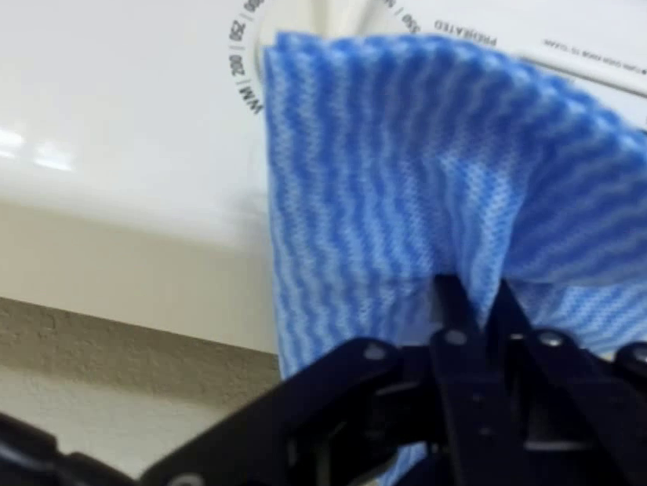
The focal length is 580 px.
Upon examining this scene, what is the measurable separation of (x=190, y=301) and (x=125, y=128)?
5.9 centimetres

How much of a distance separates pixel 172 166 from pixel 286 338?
0.062 metres

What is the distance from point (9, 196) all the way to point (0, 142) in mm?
16

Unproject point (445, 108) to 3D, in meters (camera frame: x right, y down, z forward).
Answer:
(0.029, -0.032, 0.137)

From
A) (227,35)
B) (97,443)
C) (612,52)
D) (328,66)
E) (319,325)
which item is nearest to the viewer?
(328,66)

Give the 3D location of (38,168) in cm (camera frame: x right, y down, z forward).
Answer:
(-8.2, -2.1, 17.3)

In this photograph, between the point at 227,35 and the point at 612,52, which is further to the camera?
the point at 612,52

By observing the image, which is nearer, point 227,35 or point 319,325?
point 319,325

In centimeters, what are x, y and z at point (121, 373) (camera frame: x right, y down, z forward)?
(-11.4, 7.4, 33.5)

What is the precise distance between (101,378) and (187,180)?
20.1 centimetres

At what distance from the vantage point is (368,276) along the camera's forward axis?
16.0cm

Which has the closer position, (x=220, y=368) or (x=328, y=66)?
(x=328, y=66)

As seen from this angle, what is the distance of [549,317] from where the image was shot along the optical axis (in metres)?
0.161

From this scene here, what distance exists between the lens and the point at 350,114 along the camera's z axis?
0.140 metres

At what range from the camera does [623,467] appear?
7.9cm

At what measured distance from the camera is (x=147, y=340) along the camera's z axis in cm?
34.3

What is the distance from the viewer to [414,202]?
152 millimetres

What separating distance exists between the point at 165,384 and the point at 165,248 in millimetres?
179

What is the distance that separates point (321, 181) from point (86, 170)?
0.073m

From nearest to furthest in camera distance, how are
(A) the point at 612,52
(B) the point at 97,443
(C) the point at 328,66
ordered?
(C) the point at 328,66
(A) the point at 612,52
(B) the point at 97,443

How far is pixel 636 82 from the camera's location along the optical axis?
0.214m

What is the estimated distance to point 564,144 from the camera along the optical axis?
13.4 cm

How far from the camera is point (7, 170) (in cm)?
17.2
